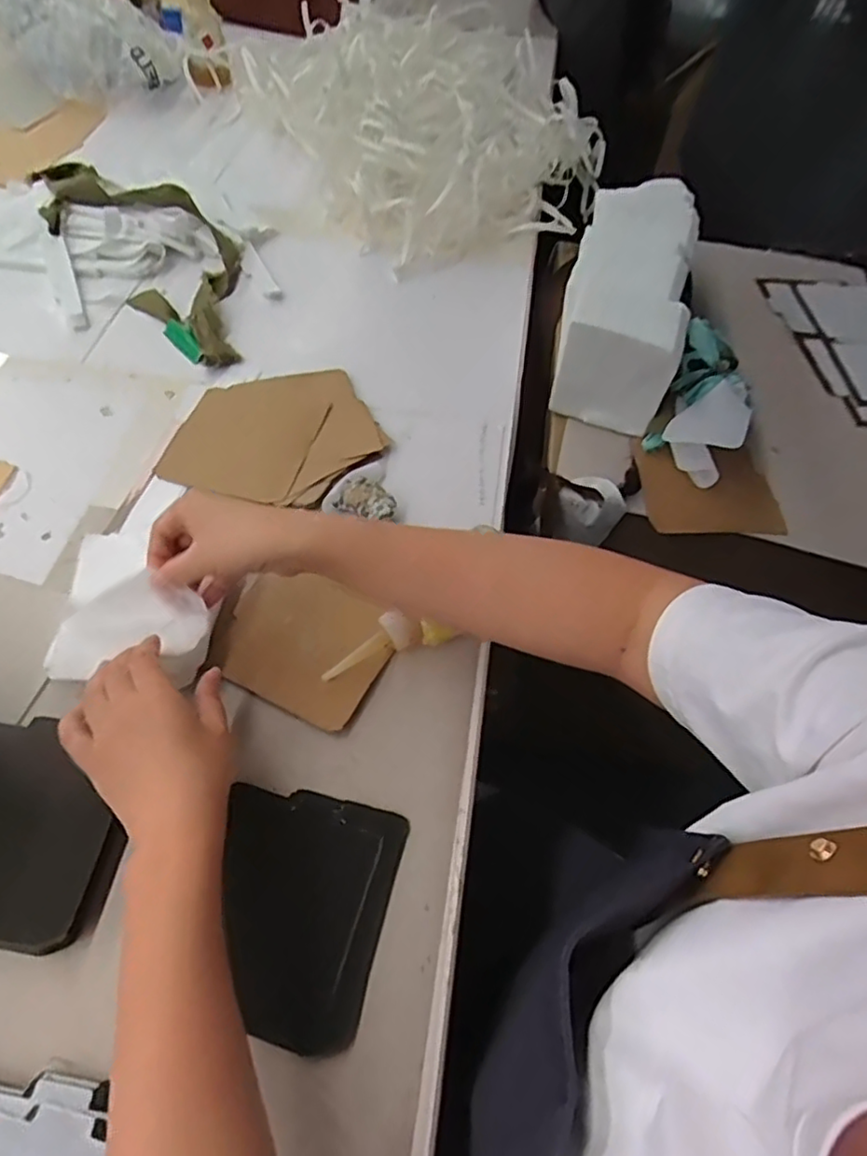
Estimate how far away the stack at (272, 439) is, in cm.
63.5
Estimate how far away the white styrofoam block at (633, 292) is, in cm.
69.6
